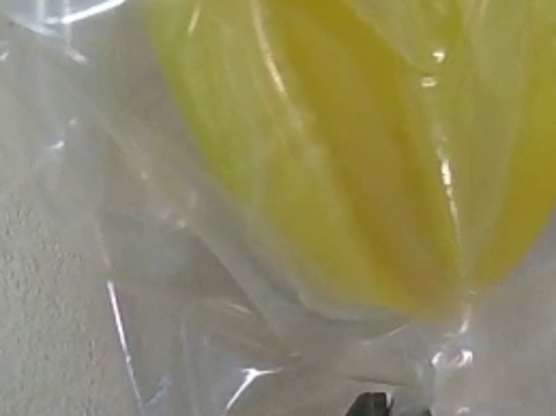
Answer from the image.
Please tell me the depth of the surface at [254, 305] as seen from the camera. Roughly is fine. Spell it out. Sixteen centimetres.
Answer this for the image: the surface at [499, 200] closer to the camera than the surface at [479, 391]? Yes.
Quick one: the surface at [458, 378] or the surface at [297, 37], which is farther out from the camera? The surface at [458, 378].
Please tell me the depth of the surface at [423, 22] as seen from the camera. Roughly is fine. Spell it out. Eleven centimetres.
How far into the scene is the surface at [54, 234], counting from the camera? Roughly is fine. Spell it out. Fifteen centimetres.
